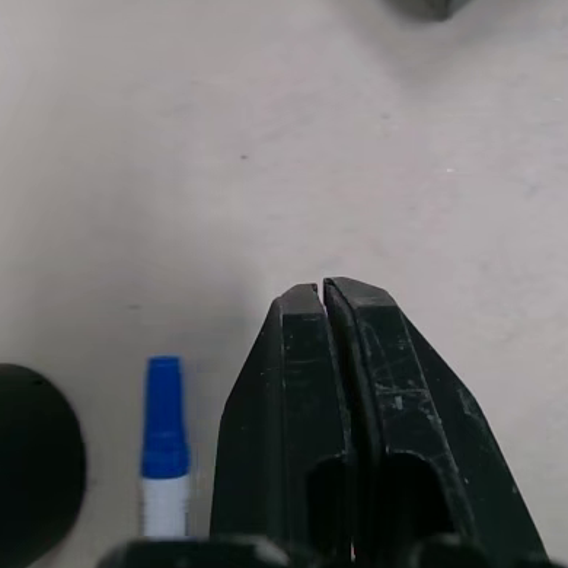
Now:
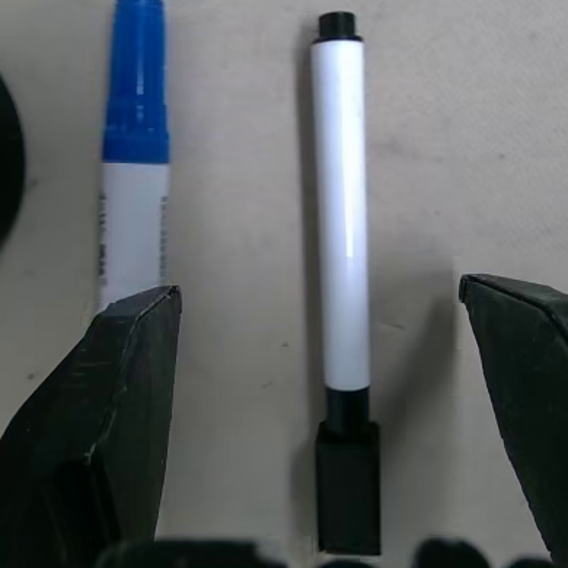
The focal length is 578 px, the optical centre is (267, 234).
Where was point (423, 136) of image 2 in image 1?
hidden
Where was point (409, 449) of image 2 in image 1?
out of view
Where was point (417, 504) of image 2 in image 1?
out of view
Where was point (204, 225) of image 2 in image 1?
hidden
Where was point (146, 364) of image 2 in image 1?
on the gripper
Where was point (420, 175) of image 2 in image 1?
hidden
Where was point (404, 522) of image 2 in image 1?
out of view
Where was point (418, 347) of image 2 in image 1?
out of view
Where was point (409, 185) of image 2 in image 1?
hidden
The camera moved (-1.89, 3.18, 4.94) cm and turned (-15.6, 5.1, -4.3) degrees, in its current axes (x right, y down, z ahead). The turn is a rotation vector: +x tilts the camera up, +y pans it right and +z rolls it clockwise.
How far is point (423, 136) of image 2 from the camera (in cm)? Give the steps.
In image 1: hidden, so can't triangulate
Depth ≈ 10.7 cm
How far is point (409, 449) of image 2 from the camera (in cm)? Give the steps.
In image 1: out of view, so can't triangulate
Depth ≈ 11.3 cm
